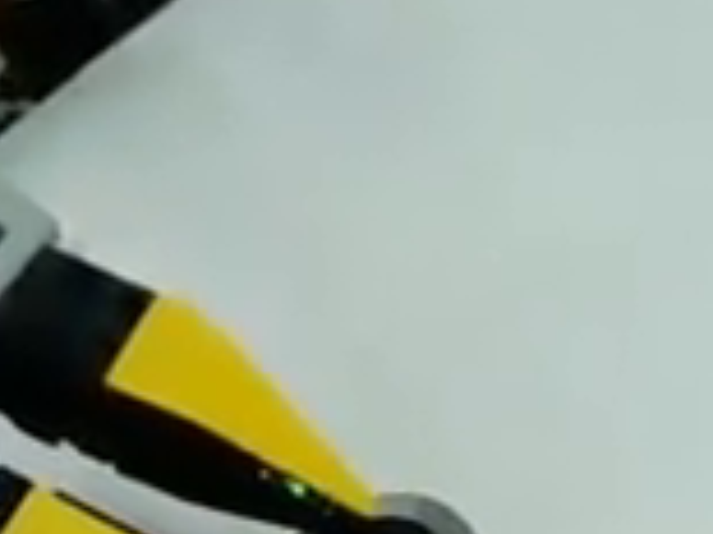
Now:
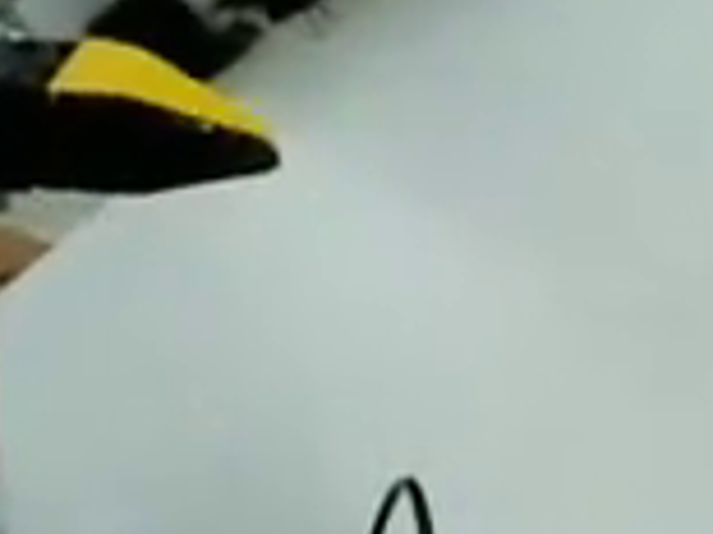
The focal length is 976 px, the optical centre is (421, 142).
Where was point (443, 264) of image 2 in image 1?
hidden
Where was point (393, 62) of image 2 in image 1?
[62, 142]
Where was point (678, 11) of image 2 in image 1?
[284, 84]
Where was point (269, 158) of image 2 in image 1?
moved
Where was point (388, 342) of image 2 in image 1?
out of view
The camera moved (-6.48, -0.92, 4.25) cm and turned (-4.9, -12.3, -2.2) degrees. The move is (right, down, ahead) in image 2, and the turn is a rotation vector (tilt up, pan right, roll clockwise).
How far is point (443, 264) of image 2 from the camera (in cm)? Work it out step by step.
Same point in image 1: hidden, so can't triangulate
Depth by eye ~ 29.6 cm
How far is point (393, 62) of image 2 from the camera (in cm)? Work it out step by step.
Same point in image 1: (62, 142)
Lens distortion: too large to triangulate
Depth by eye ~ 46.9 cm
